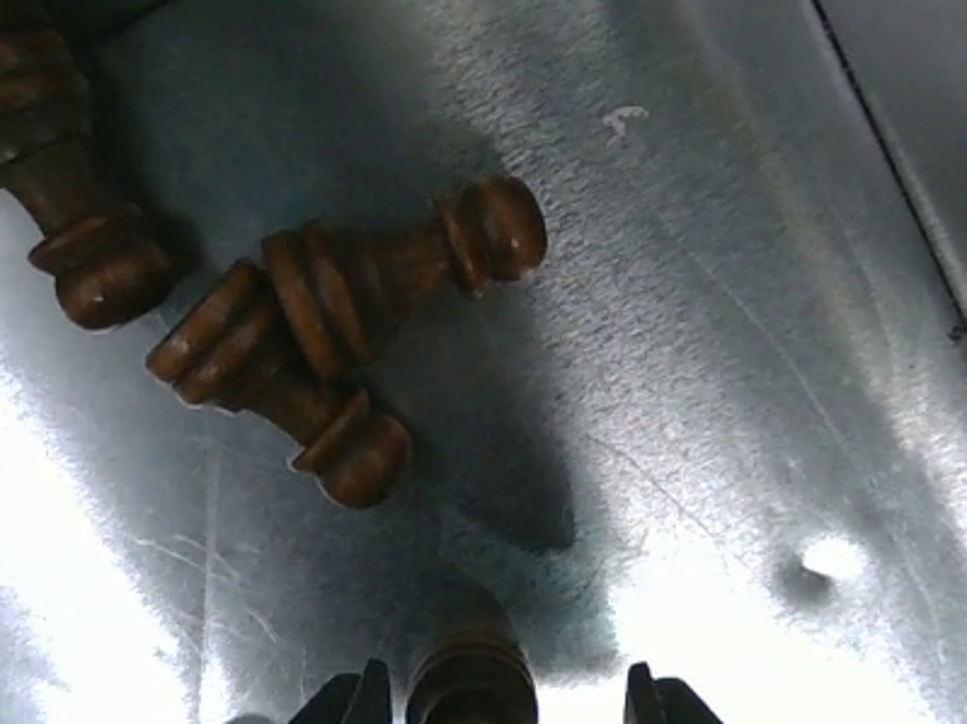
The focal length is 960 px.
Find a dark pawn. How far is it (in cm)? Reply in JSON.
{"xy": [229, 357], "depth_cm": 9.1}
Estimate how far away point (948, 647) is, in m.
0.12
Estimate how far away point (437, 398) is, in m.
0.11
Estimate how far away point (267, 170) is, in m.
0.10
